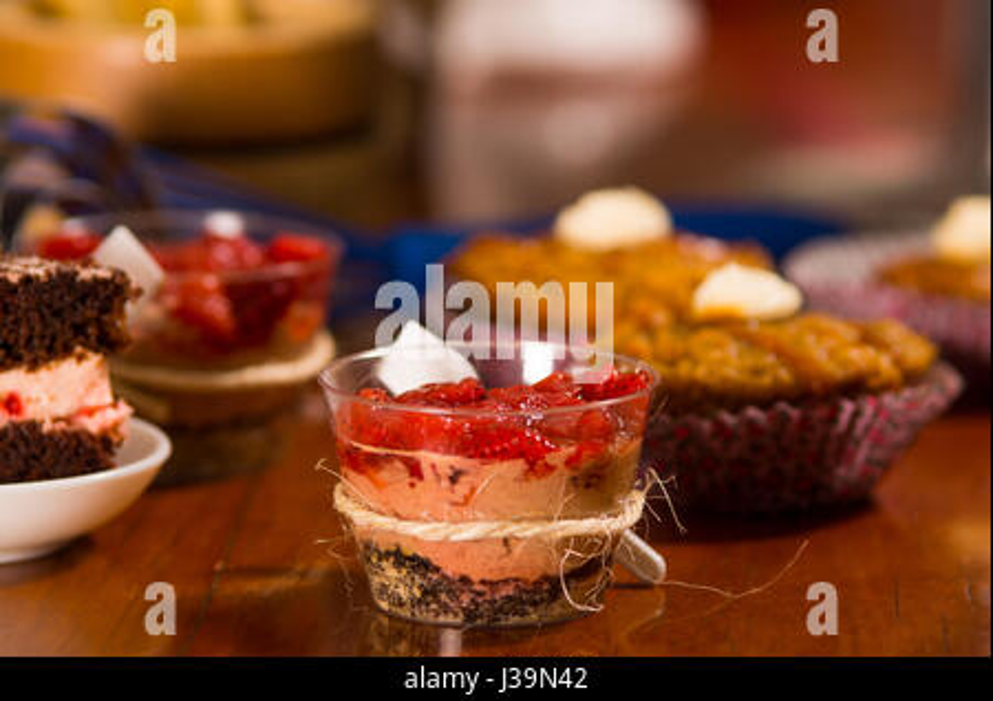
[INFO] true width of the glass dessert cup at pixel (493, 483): 0.068 m
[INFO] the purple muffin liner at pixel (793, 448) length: 0.080 m
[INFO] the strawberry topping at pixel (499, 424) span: 0.069 m
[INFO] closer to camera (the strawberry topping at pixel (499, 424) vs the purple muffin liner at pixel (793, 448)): the strawberry topping
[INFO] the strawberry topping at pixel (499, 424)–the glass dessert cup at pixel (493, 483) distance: 0.013 m
